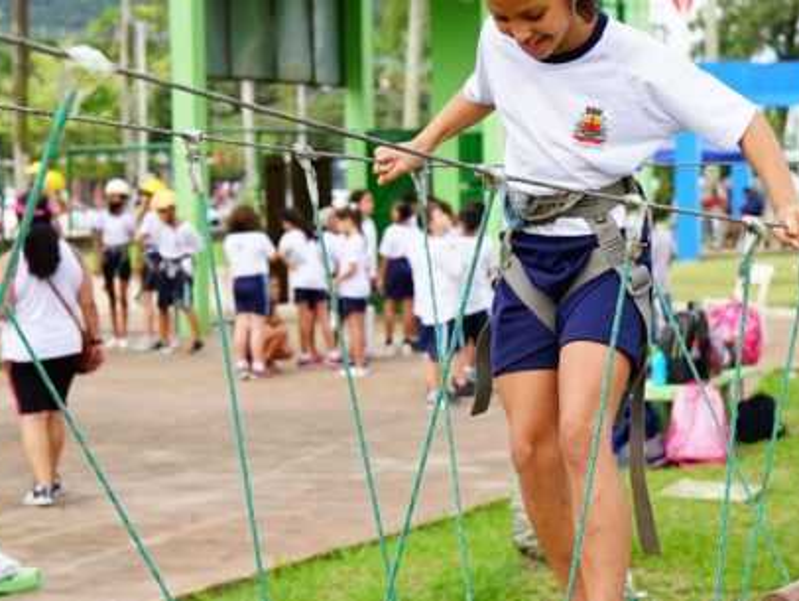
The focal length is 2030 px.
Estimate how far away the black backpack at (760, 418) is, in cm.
1104.7
